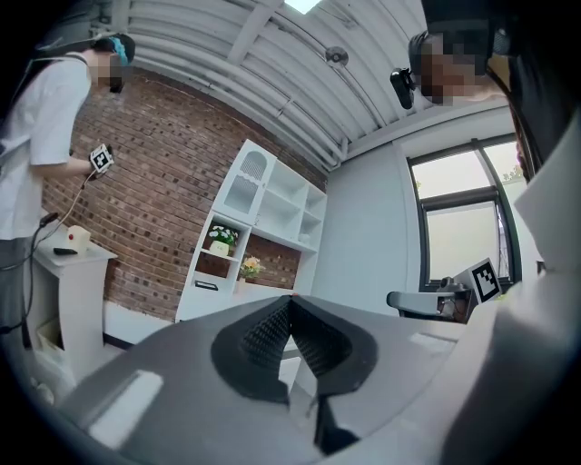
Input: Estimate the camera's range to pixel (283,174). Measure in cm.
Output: 128.9
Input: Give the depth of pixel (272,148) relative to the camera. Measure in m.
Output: 1.521
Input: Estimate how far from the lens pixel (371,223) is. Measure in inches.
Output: 52.4
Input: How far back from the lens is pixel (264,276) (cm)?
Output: 129.6
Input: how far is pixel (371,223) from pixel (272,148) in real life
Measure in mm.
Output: 1436
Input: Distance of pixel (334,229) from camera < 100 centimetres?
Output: No.
